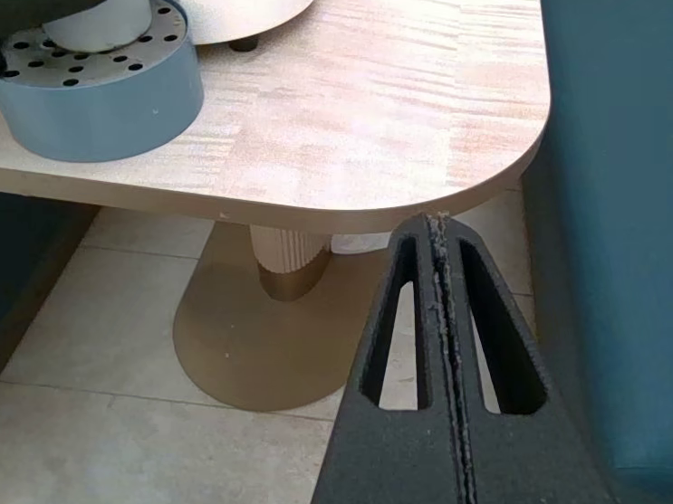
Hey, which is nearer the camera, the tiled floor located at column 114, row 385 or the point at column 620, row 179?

the point at column 620, row 179

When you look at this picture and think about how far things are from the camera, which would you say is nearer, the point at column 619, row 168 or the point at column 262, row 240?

the point at column 619, row 168

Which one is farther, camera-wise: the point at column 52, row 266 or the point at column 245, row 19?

the point at column 52, row 266

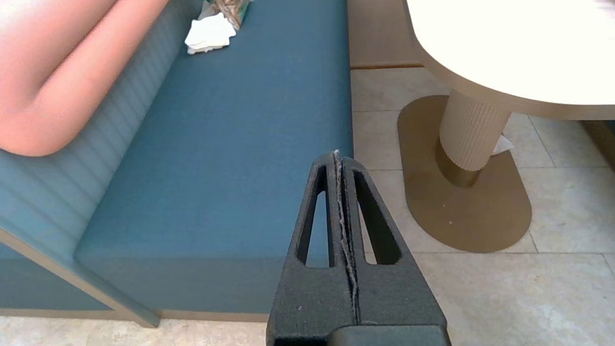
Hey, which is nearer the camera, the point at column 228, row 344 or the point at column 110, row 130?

the point at column 110, row 130

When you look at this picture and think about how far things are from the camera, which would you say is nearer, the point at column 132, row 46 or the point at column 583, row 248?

the point at column 132, row 46

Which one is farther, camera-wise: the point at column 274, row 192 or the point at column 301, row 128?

the point at column 301, row 128

